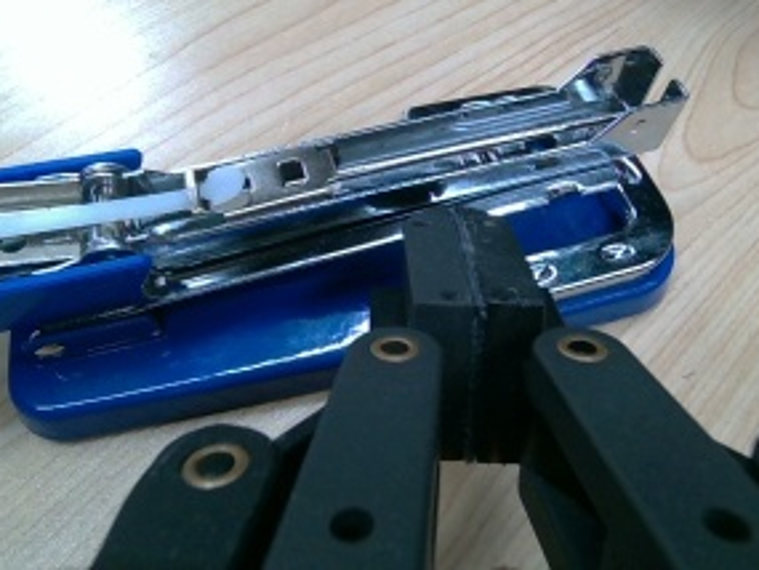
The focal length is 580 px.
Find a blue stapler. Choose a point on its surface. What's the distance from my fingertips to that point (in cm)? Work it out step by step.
Where the fingertips would meet: at (443, 289), depth ≈ 11.4 cm
Blue stapler: at (177, 286), depth ≈ 10.1 cm
Forward = object depth − fingertip depth = 10.1 − 11.4 = -1.3 cm
Right of the fingertips ≈ -4.7 cm
Down from the fingertips ≈ -0.1 cm
Straight-line distance = √(forward² + right² + down²) = √((-1.3)² + (-4.7)² + (-0.1)²) = 4.9 cm
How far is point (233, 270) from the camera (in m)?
0.10
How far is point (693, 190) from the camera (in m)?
0.15
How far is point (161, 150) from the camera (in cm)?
14.5
